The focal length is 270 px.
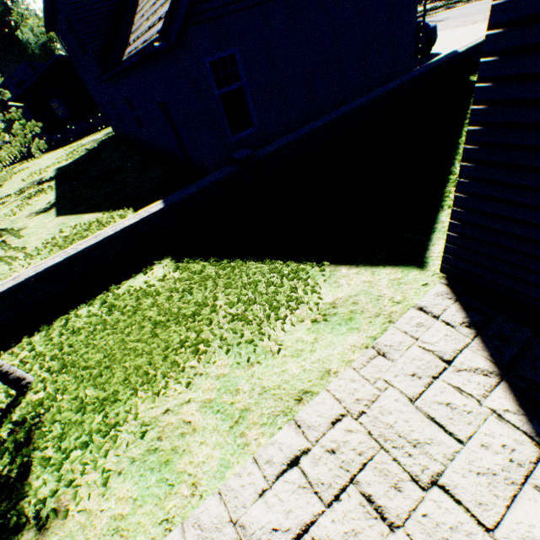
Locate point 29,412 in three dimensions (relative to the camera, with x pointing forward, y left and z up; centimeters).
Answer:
(363, 324, -191)

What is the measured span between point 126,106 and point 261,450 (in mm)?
15962

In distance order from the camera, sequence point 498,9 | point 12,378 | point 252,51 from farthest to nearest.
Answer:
1. point 252,51
2. point 12,378
3. point 498,9

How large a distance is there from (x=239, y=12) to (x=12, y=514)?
33.2ft

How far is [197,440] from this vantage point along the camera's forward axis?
9.29ft

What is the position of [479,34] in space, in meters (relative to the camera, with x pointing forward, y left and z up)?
(14.28, -11.09, 12.47)

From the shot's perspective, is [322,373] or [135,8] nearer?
[322,373]

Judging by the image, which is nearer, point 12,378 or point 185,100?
point 12,378

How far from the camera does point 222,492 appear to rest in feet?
8.02

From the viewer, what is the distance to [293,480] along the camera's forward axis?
93.5 inches

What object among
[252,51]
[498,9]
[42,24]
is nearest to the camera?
[498,9]

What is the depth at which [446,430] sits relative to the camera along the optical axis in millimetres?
2352

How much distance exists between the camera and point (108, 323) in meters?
4.55

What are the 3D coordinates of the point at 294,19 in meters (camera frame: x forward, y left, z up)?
(7.71, -0.71, 7.15)

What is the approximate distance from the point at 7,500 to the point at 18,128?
400 centimetres

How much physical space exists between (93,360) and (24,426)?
1010mm

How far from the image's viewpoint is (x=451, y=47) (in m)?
13.6

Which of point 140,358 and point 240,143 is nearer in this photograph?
point 140,358

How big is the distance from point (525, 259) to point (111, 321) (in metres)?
5.64

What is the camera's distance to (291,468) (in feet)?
8.01

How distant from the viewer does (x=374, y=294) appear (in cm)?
363

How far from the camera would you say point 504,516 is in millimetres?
1911

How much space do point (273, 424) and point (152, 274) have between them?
12.6ft
